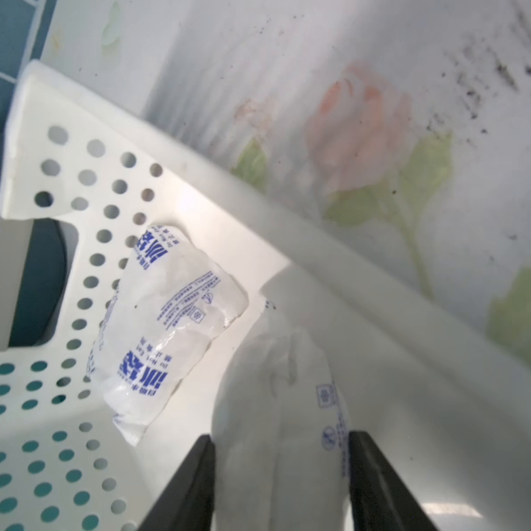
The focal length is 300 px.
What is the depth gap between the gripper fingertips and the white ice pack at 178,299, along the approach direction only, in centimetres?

6.9 cm forward.

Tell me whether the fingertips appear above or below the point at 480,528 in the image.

The fingertips appear above the point at 480,528 in the image.

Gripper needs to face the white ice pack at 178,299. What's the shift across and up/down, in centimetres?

Just 5.1 cm left and 0.9 cm up.

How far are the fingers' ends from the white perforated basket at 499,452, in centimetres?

7.1 cm in a straight line.

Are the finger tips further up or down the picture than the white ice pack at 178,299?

In the picture, the finger tips appear further down.

